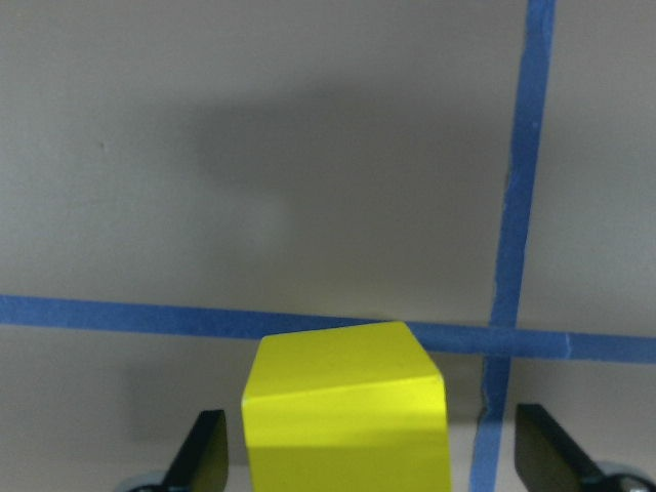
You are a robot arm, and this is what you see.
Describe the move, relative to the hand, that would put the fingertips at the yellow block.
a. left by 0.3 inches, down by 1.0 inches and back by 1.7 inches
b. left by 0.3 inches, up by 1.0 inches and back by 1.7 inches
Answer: b. left by 0.3 inches, up by 1.0 inches and back by 1.7 inches
